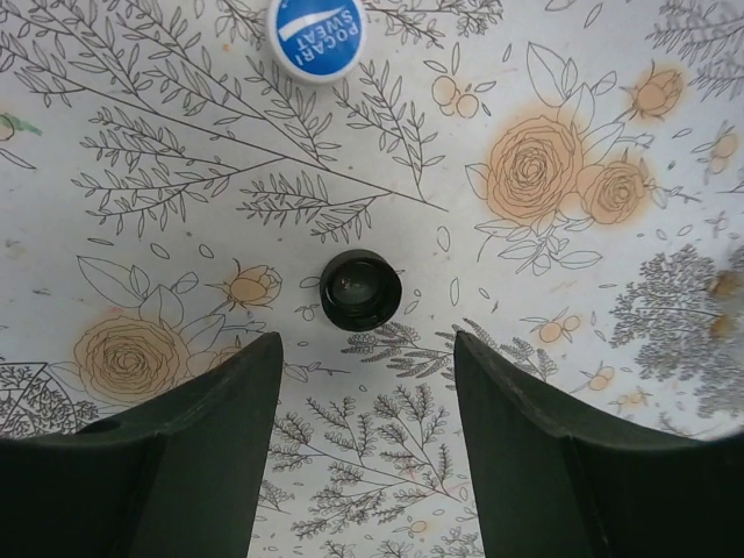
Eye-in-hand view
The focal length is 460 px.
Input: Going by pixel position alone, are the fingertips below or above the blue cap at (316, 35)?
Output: In the picture, the fingertips are below the blue cap at (316, 35).
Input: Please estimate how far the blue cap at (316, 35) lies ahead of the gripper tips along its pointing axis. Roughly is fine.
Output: Depth-wise, along the approach, the blue cap at (316, 35) lies in front of the fingers by 6 cm.
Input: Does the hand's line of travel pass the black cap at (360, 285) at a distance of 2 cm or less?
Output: Yep.
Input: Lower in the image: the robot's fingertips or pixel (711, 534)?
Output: In the image, pixel (711, 534) appears lower than the robot's fingertips.
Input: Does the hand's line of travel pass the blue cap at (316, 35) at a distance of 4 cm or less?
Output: Nope.
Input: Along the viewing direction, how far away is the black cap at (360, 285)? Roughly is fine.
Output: Looking through the camera, the black cap at (360, 285) is about 18 cm away.
